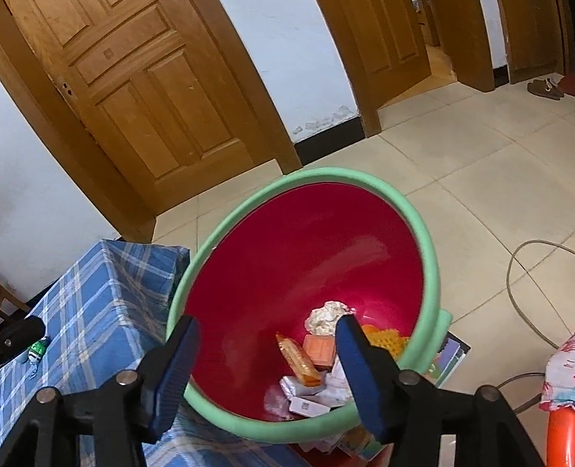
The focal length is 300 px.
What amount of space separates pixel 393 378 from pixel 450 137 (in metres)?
1.370

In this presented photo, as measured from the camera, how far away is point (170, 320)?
0.832 ft

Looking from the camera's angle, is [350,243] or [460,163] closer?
[350,243]

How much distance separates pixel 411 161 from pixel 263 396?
1.097 meters

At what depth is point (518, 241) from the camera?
689 millimetres

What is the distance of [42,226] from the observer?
3.920 ft

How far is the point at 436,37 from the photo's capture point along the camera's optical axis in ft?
6.076

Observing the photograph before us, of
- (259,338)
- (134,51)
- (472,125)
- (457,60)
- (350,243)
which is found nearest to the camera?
(350,243)

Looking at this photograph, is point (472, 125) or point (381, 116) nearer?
point (472, 125)

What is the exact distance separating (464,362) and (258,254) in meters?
0.570

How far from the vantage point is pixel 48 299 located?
1.174 ft

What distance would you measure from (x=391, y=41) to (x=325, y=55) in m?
0.692

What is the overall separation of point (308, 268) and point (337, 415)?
0.246 metres

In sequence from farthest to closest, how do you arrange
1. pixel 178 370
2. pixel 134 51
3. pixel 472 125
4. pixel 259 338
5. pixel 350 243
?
pixel 472 125, pixel 134 51, pixel 259 338, pixel 350 243, pixel 178 370

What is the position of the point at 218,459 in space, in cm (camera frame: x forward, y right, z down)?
(15.4, -4.4, 15.4)

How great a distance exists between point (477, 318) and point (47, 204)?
1.828 metres

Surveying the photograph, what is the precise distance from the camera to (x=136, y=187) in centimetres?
148.0

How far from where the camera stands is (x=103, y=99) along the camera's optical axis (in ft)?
3.748

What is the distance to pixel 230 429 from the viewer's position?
0.164 metres

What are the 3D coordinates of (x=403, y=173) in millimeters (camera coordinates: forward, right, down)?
(1093, 464, -240)

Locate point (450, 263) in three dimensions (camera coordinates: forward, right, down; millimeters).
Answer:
(753, 470, 81)

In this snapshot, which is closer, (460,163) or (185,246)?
(460,163)

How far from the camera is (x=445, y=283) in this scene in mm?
718
